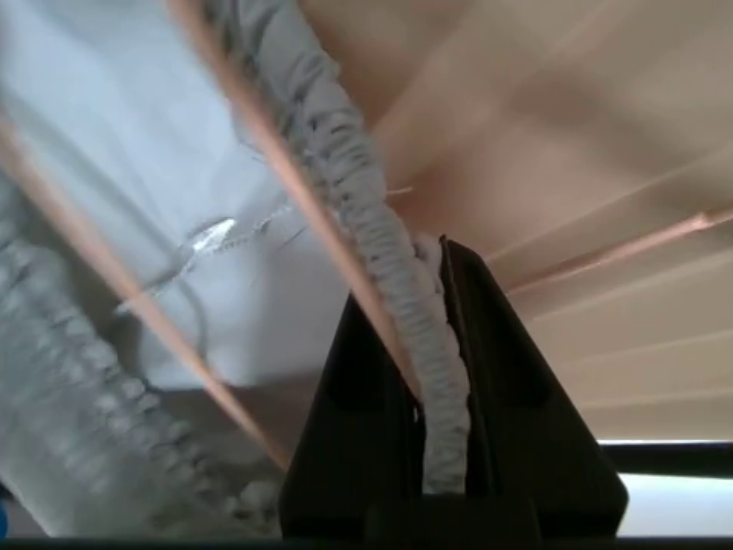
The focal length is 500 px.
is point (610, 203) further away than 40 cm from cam yep
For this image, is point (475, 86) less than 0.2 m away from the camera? nope
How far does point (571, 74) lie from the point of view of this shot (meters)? about 0.362 m
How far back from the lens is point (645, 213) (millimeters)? about 497 mm
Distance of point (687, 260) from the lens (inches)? about 22.0 in
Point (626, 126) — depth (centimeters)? about 39.7 cm
